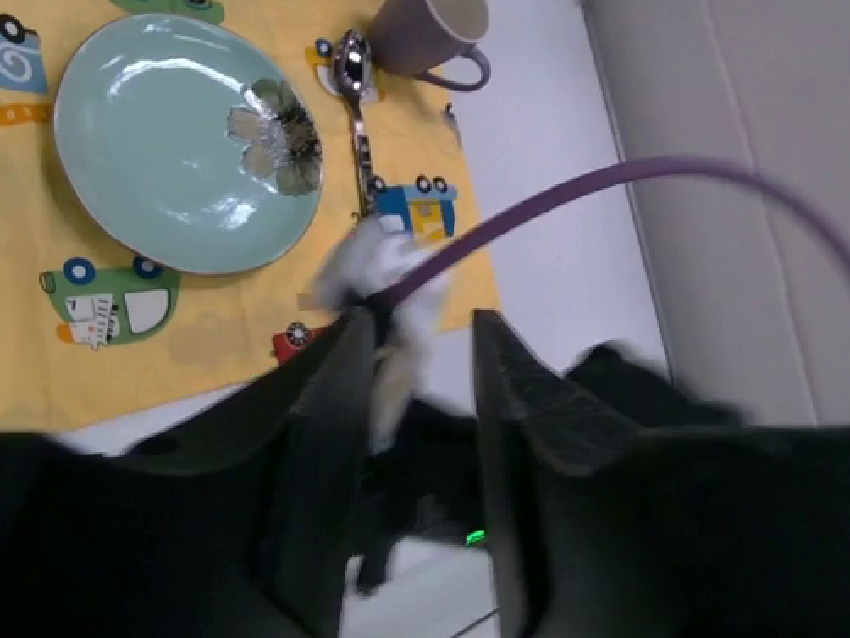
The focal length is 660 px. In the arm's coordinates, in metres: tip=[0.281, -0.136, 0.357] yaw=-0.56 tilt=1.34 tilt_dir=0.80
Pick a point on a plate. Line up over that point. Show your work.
Plate: at (178, 144)
Going straight down, the gripper lands at: (55, 434)
Error right in the image ≈ 0.040 m
Error up in the image ≈ 0.206 m
Image right, in the arm's axes = (cos(yaw), sin(yaw)) = (cos(-0.56), sin(-0.56)) = (0.847, -0.531)
Image up, in the arm's axes = (-sin(yaw), cos(yaw)) = (0.531, 0.847)
Move = error right × image right + error up × image up = 0.040 × (0.847, -0.531) + 0.206 × (0.531, 0.847) = (0.143, 0.153) m
Goal = tip + move = (0.281, -0.136) + (0.143, 0.153) = (0.424, 0.017) m
Length of the move = √(0.143² + 0.153²) = 0.209 m
Lined up already (within 0.02 m)? 0.209 ≥ 0.02, so no
